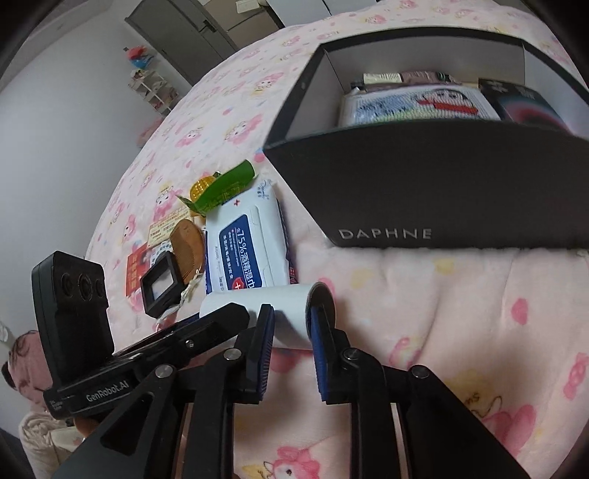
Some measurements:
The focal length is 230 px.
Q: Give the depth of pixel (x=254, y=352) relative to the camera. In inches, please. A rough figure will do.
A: about 3 inches
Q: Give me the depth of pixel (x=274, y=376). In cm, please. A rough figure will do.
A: about 16 centimeters
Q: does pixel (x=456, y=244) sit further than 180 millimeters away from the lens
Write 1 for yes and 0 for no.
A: 0
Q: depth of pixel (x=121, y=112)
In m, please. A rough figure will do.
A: about 1.49 meters
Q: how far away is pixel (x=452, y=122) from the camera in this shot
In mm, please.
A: about 62 millimeters
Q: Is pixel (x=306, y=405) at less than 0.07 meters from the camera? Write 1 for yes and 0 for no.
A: 0
